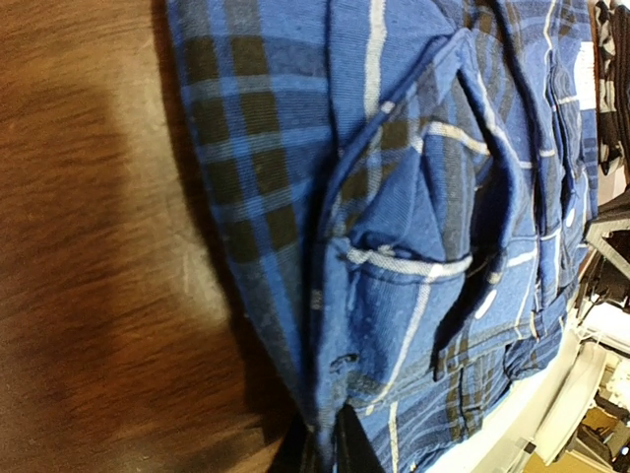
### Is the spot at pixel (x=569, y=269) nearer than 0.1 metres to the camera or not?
No.

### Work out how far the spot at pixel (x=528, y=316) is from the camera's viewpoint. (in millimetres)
152 millimetres from the camera.

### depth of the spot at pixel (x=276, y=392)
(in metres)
Somewhere near 0.086 metres.

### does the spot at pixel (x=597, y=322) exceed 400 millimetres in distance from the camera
Yes.

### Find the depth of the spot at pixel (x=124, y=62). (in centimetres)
It's about 4.5 centimetres away.

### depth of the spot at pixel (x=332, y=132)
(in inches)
2.6 inches.

